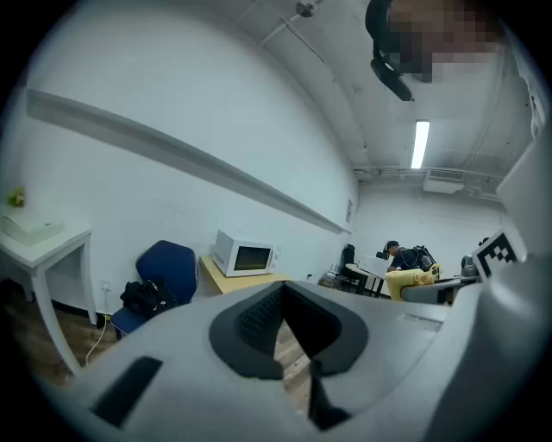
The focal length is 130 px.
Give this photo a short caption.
Fisheye gripper view of a white-walled workroom

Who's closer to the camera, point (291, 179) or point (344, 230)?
point (291, 179)

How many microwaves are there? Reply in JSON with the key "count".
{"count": 1}

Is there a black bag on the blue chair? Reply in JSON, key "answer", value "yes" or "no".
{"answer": "yes"}

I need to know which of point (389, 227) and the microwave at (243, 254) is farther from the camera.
point (389, 227)

